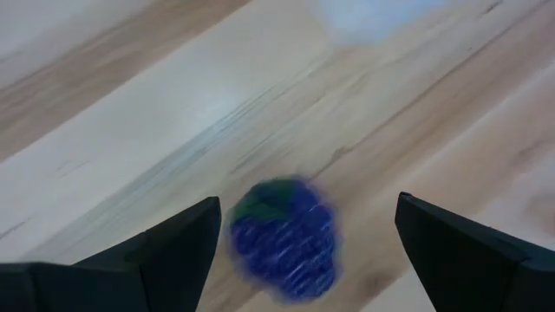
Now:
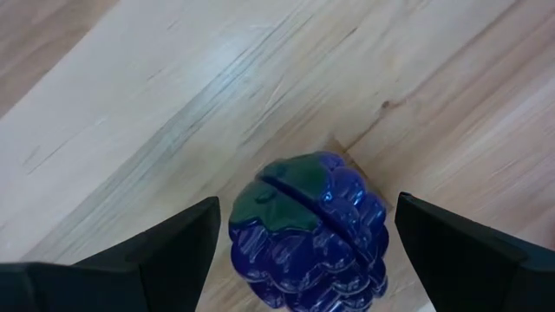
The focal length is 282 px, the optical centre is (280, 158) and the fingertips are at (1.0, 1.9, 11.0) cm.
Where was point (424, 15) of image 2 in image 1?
[369, 91]
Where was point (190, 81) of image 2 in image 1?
[199, 122]
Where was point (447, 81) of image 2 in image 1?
[385, 135]
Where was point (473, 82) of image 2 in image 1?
[404, 137]
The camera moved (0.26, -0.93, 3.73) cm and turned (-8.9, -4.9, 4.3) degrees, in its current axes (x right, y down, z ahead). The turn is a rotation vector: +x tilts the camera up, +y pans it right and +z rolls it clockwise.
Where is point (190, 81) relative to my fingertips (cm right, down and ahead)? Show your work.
Match in image 1: (199, 122)
Lens distortion: small
With the camera's turn undone = (199, 122) rotated by (8.9, 4.9, -4.3) degrees = (218, 83)
Shift in x = 218 − 190 = 28 px
Pixels from centre = 218 − 280 = -62 px
Depth = (focal length × move right − pixels from centre × move ahead) ÷ shift = (282 × 0.26 − (-62) × 3.73) ÷ 28 = (73.32 − (-231.26)) ÷ 28 = 304.58 ÷ 28 = 10.9 cm
Right of the camera = (x − centre x) × depth ÷ focal length = (190 − 280) × 10.9 ÷ 282 = -3.5 cm
Down from the camera = (y − centre y) × depth ÷ focal length = (81 − 158) × 10.9 ÷ 282 = -3.0 cm
Offset = (right, down, depth) − fingertips = (-3.5, -3.0, 10.9) − (1.0, 1.9, 11.0) = (-4.5, -4.9, -0.1) cm
Between the fingers? no
